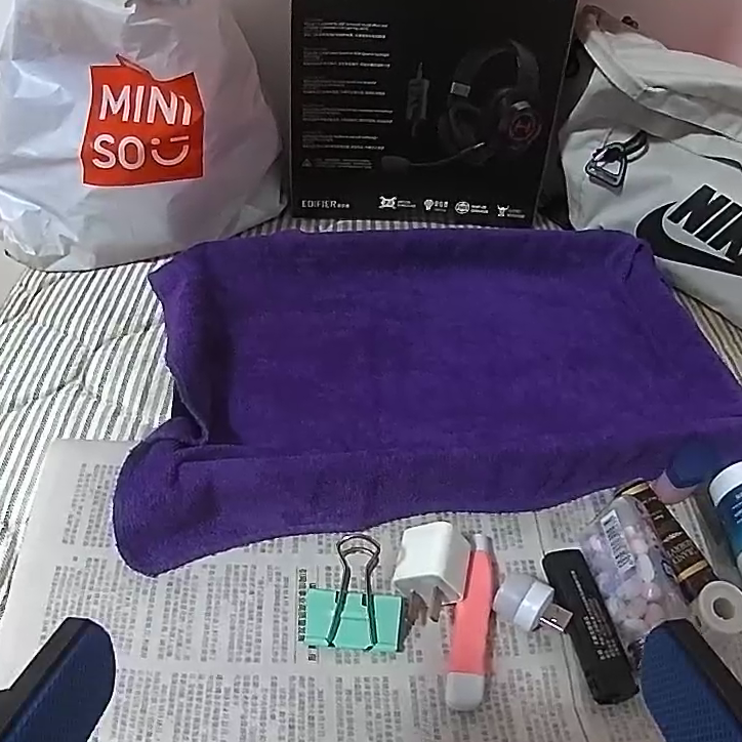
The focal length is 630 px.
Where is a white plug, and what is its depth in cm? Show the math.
Pixel: (426, 559)
Opposite edges: (423, 600), (442, 521)
Size in the image = √((442 - 423)² + (600 - 521)²) = 81 px
Actual size ≈ 3.7 cm
Depth = focal length · actual size / size in the image = 630 · 3.7 / 81 = 28.8 cm
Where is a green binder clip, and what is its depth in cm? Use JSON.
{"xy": [355, 615], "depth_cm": 26.3}
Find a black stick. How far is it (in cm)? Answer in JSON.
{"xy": [590, 630], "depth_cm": 26.3}
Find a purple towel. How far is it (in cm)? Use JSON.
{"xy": [442, 369], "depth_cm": 38.1}
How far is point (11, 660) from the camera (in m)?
0.244
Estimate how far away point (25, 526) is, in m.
0.297
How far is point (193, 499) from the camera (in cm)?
27.9
